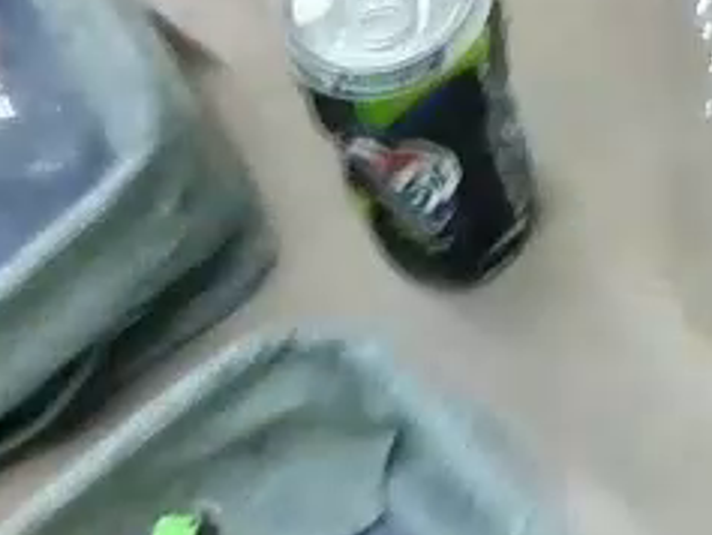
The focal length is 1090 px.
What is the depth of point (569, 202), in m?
0.383
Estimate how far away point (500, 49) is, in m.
0.288
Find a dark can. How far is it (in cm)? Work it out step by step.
Pixel: (392, 10)
Endpoints: (330, 141), (506, 57)
Size in pixels = sqrt((506 - 330)**2 + (141 - 57)**2) = 195 px
Actual size ~ 5.3 cm
Distance = focal length * actual size / size in pixels = 1090 * 5.3 / 195 = 29.6 cm
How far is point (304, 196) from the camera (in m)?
0.395
